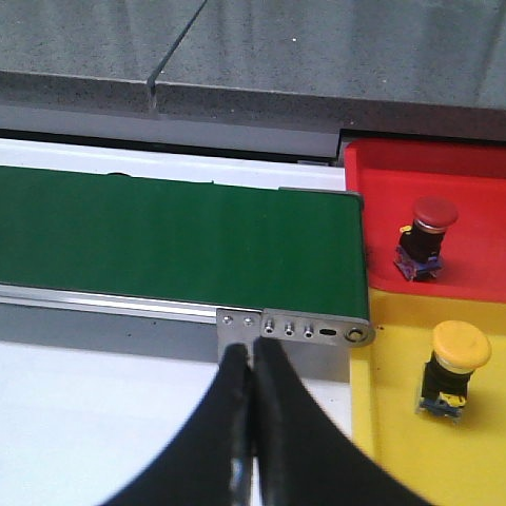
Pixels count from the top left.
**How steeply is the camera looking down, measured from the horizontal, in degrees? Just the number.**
43

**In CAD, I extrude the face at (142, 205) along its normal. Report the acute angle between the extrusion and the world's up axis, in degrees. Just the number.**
1

